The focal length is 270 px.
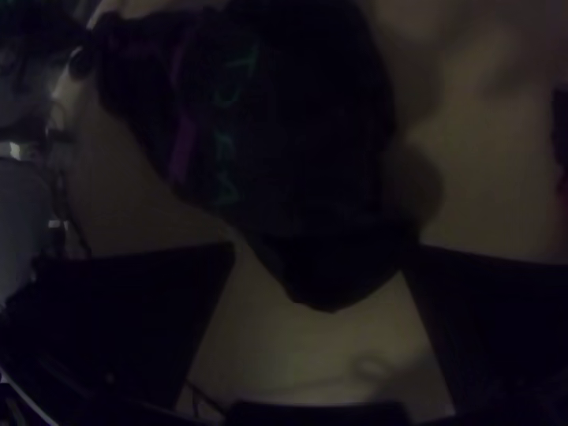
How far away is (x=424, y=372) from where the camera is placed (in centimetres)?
20.0

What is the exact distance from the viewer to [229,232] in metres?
0.270

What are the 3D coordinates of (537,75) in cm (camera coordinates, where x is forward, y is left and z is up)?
(14.1, -23.2, 12.1)

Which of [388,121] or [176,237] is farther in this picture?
[176,237]

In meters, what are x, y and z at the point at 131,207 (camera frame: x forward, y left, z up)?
(0.337, 0.214, 0.002)

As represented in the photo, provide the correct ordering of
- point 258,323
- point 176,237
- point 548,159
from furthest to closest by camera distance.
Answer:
1. point 176,237
2. point 258,323
3. point 548,159

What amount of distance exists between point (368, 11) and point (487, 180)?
19.8 centimetres

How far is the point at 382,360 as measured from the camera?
216mm

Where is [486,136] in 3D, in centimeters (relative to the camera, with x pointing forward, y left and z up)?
(17.3, -16.7, 6.0)

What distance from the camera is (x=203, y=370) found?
30.1 centimetres

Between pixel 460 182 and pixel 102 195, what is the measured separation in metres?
0.477

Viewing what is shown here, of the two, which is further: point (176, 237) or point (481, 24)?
point (176, 237)

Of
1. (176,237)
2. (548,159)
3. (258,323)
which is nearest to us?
(548,159)

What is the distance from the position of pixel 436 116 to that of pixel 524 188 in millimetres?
102

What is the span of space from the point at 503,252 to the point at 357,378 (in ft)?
0.590

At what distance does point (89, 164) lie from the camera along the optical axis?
0.393 metres

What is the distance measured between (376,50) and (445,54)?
0.065 m

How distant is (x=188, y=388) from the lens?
0.318 metres

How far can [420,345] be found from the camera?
0.661 ft

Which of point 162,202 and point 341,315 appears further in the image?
point 162,202

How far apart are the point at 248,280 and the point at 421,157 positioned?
19.6 cm

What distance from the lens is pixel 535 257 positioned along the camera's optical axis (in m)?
0.158

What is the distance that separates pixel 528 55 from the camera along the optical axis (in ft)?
0.467
